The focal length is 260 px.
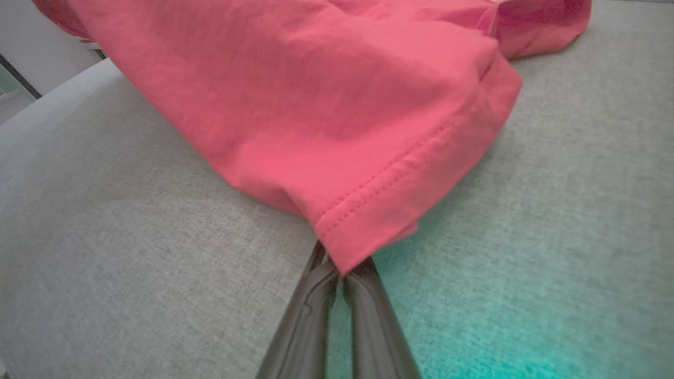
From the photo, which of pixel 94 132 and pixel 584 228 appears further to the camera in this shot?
pixel 94 132

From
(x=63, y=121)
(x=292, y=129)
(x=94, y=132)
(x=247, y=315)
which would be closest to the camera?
(x=247, y=315)

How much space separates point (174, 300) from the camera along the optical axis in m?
0.101

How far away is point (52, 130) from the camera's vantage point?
0.228m

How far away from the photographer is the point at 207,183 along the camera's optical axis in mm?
130

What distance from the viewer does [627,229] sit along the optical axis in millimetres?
75

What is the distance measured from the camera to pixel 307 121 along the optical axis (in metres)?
0.113

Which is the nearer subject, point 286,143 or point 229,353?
point 229,353

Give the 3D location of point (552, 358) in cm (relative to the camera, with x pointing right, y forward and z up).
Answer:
(5.6, 6.4, -3.8)

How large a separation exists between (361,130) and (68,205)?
0.615 feet

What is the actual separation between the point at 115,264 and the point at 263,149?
89mm

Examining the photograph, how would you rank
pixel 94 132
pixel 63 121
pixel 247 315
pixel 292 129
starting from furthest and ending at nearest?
pixel 63 121 > pixel 94 132 > pixel 292 129 > pixel 247 315

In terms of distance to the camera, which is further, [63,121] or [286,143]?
[63,121]

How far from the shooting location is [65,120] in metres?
0.232

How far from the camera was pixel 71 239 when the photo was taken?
0.453 ft

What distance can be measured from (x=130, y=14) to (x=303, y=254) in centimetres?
15.9

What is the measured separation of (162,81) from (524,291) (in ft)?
0.589

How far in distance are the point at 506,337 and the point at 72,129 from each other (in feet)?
1.079

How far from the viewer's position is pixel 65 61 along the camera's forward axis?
1.406 m

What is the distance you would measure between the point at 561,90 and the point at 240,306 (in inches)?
6.40

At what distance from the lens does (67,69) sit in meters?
1.431

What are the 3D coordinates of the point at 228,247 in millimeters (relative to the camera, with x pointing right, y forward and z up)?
(-45, 107, -15)

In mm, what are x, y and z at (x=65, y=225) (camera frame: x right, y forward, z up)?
(-161, 146, -9)
